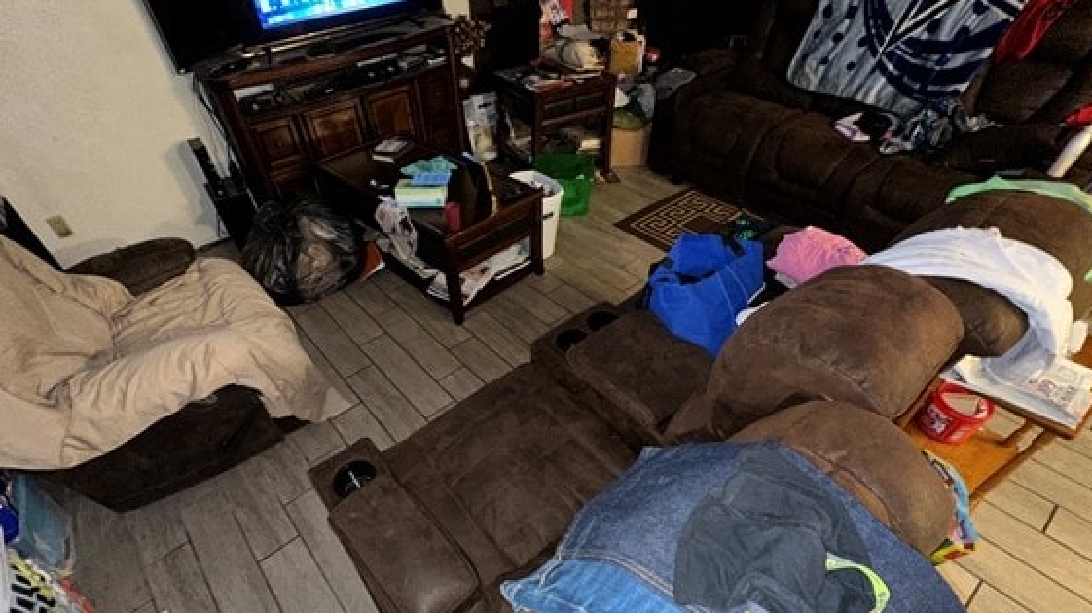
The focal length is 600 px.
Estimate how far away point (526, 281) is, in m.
3.193
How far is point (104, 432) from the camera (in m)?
1.849
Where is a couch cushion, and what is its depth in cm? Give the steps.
Pixel: (828, 351)
Endpoints: (668, 429), (952, 308)
Size in the image = sqrt((952 - 668)**2 + (429 - 308)**2) = 309 px
Actual size ~ 64.0 cm
Distance from the camera = focal length * actual size / size in the image = 600 * 64.0 / 309 = 124.3 cm
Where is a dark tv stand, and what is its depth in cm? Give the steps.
Pixel: (339, 102)
Endpoints: (226, 133), (456, 69)
Size in the image = sqrt((456 - 226)**2 + (133 - 69)**2) = 239 px
Actual size ~ 127.4 cm
Distance from the camera = focal length * actual size / size in the image = 600 * 127.4 / 239 = 319.8 cm
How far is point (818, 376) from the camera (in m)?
1.204
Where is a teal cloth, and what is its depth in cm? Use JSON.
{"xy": [1061, 195], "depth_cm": 169.1}
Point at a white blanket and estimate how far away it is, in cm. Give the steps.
Pixel: (995, 273)
Endpoints: (910, 238), (1071, 310)
Size in the image = sqrt((1071 - 910)**2 + (310 - 238)**2) = 176 px
Actual size ~ 41.6 cm
Distance from the camera = focal length * actual size / size in the image = 600 * 41.6 / 176 = 141.8 cm
